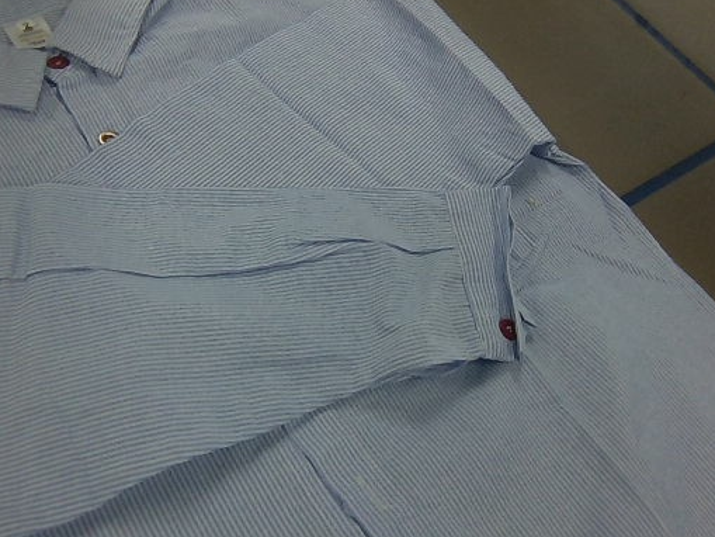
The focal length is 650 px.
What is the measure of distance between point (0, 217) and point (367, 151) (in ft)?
0.727

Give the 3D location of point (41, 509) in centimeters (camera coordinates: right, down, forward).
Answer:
(-13.9, 10.6, 28.5)

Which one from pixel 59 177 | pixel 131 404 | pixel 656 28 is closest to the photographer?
pixel 131 404

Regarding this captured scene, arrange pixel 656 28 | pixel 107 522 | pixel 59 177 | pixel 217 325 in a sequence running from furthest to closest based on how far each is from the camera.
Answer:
pixel 656 28
pixel 59 177
pixel 217 325
pixel 107 522

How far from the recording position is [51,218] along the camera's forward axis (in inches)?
14.12

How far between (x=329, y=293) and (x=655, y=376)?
0.651 feet

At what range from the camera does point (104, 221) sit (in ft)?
1.197

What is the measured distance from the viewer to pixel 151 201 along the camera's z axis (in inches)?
14.87

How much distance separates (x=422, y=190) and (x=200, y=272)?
0.496ft

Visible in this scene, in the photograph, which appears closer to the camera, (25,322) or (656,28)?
(25,322)

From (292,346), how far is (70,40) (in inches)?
10.07

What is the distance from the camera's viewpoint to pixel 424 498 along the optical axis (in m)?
0.321

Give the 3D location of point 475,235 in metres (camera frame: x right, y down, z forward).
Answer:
(0.073, -0.020, 0.405)

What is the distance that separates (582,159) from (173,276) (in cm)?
29.8

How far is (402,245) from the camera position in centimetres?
39.4

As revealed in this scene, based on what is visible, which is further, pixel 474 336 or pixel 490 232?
pixel 490 232

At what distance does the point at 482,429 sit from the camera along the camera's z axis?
34.5 centimetres

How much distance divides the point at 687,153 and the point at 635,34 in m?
0.131

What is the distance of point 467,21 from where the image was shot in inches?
20.62

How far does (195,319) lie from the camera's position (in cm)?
34.8

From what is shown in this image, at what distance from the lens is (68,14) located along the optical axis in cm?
43.1

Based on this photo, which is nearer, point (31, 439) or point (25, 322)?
point (31, 439)

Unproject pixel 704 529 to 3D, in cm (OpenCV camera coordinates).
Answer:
(18.2, 13.7, 34.5)
